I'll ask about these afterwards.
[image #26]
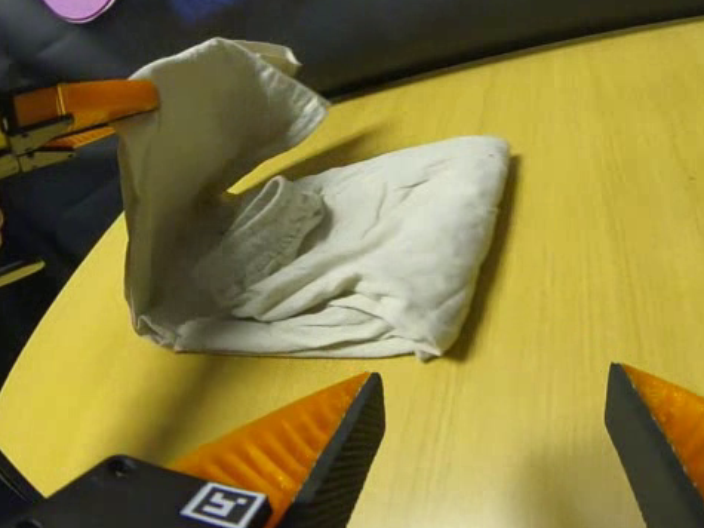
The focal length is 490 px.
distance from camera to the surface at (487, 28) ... 0.533 meters
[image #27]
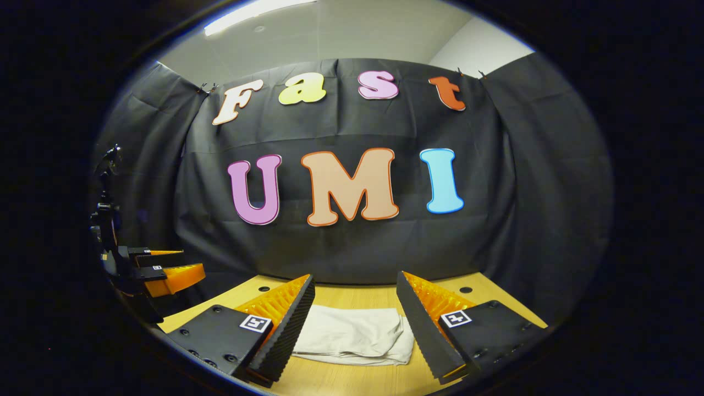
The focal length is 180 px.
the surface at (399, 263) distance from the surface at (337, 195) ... 0.395 meters
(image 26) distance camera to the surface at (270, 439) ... 0.122 meters
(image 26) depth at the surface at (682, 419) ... 0.100 meters
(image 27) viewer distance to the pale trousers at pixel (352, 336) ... 0.361 meters
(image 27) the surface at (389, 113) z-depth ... 0.635 meters
